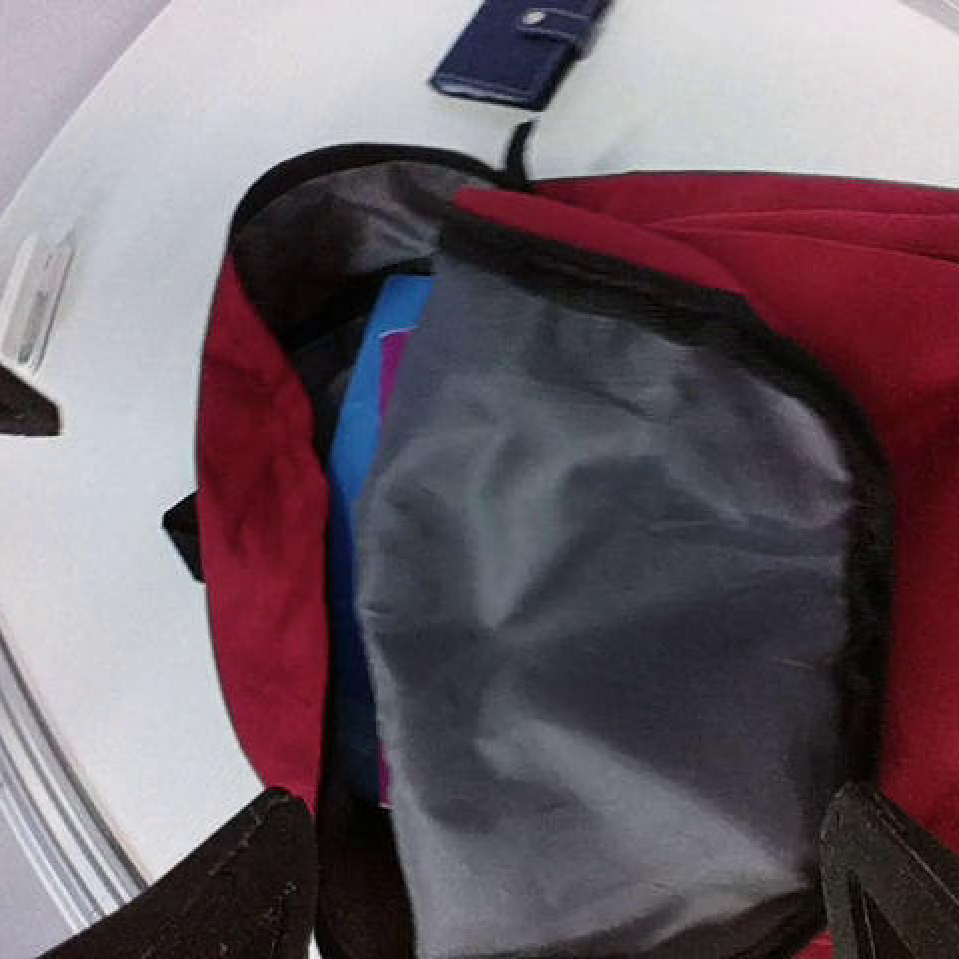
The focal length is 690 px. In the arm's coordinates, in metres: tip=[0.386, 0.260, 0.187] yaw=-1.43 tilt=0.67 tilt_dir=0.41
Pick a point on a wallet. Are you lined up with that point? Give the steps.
Wallet: at (516, 50)
Going straight down, the gripper lands at: (647, 727)
Gap right in the image ≈ -0.070 m
Gap up in the image ≈ 0.325 m
Image right, in the arm's axes = (cos(yaw), sin(yaw)) = (cos(-1.43), sin(-1.43)) = (0.140, -0.990)
Image up, in the arm's axes = (-sin(yaw), cos(yaw)) = (0.990, 0.140)
Move = gap right × image right + gap up × image up = -0.070 × (0.140, -0.990) + 0.325 × (0.990, 0.140) = (0.312, 0.115) m
New position = tip + move = (0.386, 0.260) + (0.312, 0.115) = (0.698, 0.375) m
Distance to move = √(0.312² + 0.115²) = 0.333 m
Lined up (within 0.02 m)? 0.333 ≥ 0.02, so no
